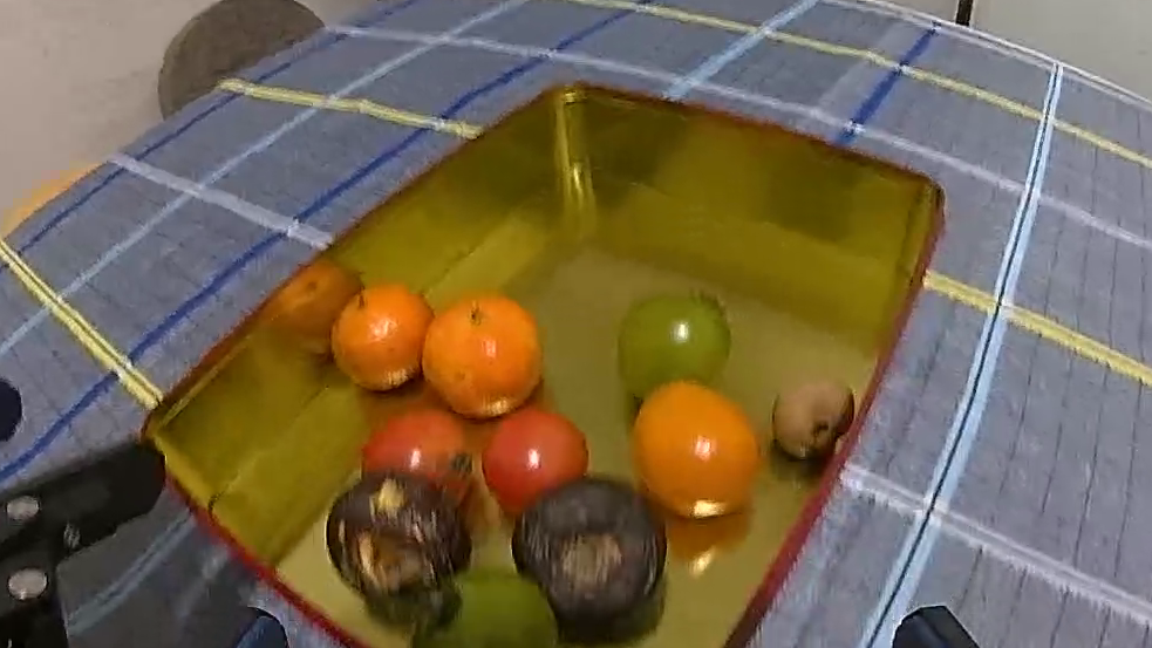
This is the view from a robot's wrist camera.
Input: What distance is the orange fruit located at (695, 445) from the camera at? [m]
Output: About 0.191 meters
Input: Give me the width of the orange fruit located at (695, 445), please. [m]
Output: About 0.036 meters
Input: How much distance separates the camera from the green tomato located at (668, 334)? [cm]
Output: About 21.6 centimeters
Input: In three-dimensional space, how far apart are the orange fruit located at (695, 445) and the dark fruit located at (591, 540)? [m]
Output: About 0.038 meters
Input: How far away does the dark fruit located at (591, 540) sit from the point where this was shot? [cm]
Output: About 18.0 centimeters
